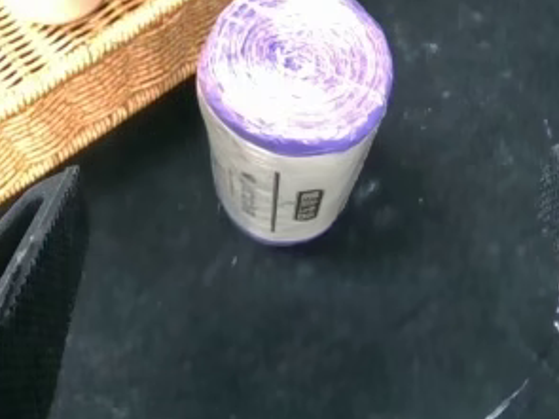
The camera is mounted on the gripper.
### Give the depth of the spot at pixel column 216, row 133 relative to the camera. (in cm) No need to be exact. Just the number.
21

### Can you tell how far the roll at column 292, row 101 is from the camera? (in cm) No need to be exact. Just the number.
19

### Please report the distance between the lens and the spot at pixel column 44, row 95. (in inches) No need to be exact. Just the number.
10

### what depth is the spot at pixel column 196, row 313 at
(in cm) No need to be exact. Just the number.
28

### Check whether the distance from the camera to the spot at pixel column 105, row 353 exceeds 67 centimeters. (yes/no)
No.

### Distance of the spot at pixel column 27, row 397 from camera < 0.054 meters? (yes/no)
No.

